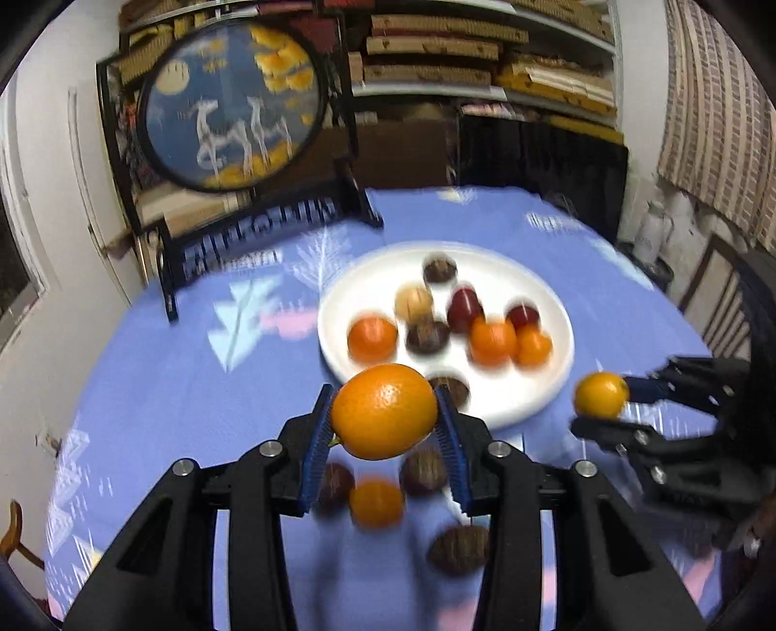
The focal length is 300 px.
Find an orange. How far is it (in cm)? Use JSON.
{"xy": [383, 411], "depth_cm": 9.5}
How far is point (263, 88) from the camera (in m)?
0.322
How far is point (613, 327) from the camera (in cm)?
29.3
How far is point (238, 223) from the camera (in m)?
0.422
